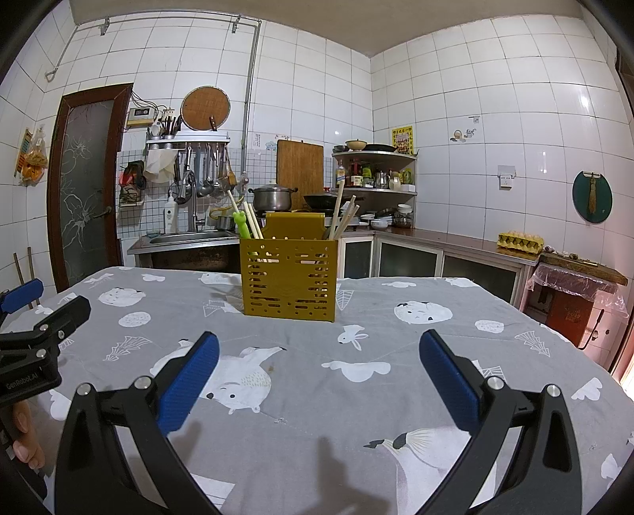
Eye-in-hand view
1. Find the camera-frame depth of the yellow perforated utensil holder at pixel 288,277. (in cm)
37 centimetres.
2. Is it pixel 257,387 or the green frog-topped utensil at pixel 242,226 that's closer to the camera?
Pixel 257,387.
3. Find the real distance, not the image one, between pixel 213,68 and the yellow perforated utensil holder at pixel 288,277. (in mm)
1899 millimetres.
